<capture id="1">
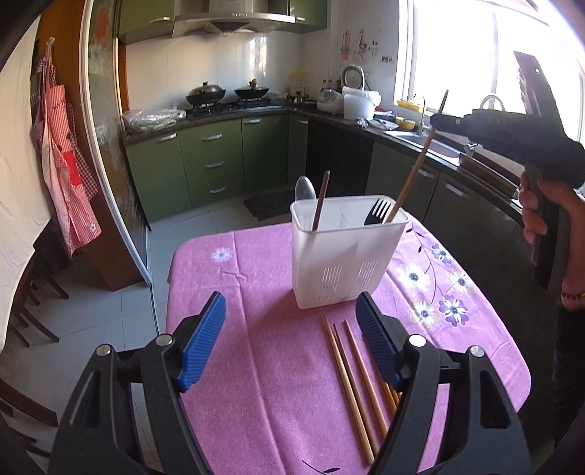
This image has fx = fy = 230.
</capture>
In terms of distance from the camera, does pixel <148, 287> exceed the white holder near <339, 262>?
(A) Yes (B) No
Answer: A
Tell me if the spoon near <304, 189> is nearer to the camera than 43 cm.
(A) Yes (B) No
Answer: A
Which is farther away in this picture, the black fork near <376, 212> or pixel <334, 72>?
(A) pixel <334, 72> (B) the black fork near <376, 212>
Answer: A
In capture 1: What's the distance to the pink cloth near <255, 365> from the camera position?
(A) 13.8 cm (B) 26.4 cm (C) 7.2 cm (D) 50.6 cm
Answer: B
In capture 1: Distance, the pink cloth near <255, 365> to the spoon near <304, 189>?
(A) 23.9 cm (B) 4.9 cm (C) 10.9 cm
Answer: A
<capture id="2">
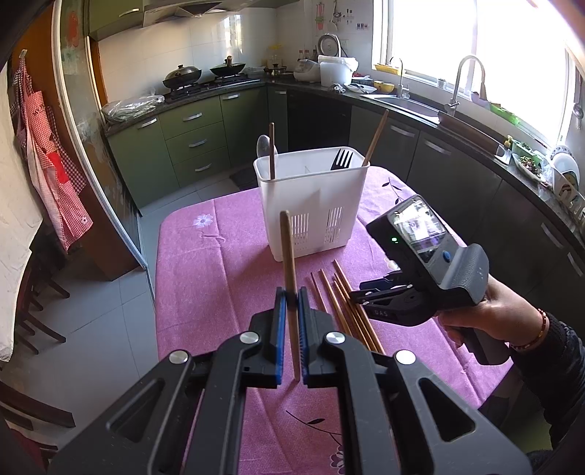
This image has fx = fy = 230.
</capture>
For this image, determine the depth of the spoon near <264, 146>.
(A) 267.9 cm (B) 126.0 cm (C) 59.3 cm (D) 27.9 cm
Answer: D
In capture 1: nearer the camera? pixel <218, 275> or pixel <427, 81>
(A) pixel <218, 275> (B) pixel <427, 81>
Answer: A
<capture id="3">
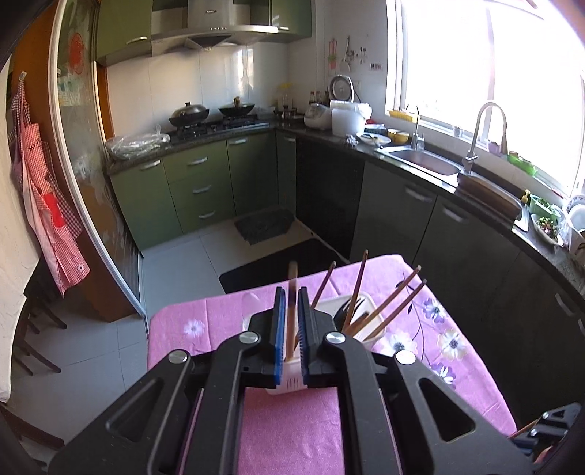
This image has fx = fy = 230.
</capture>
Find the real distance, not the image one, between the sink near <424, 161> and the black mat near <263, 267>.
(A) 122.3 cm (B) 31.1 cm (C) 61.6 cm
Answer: A
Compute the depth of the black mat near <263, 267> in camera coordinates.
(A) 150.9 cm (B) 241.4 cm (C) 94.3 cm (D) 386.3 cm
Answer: A
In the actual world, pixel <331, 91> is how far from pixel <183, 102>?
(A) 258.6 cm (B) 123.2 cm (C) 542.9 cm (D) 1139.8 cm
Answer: B
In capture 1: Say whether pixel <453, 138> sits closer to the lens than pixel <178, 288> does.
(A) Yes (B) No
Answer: B
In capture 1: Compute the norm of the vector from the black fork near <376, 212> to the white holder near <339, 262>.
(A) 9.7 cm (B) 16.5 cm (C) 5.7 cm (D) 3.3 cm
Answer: A
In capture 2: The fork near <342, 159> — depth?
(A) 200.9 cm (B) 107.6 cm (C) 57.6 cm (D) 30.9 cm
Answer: D
